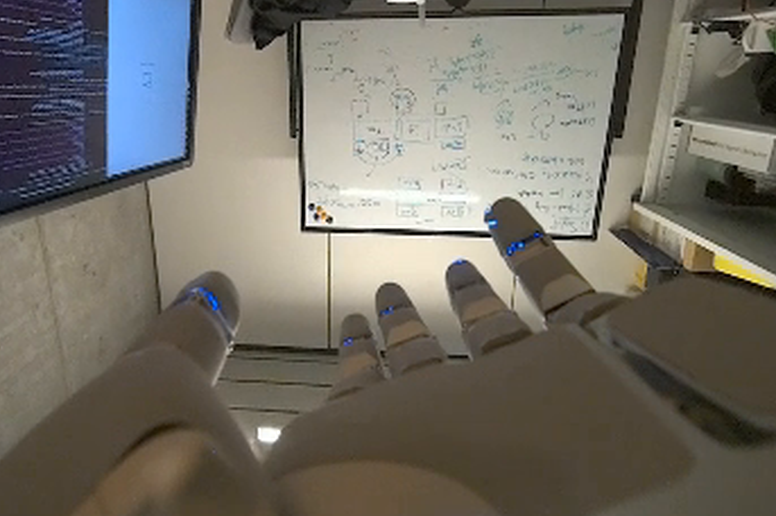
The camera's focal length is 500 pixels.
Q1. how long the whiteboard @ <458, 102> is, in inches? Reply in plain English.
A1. The overall length of the whiteboard @ <458, 102> works out to 45.6 in.

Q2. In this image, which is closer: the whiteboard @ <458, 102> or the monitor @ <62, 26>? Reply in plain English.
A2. Of the whiteboard @ <458, 102> and the monitor @ <62, 26>, the shallower in depth is the monitor.

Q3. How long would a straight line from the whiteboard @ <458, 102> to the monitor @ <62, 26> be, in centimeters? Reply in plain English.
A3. The direct distance between the whiteboard @ <458, 102> and the monitor @ <62, 26> works out to 146.8 cm.

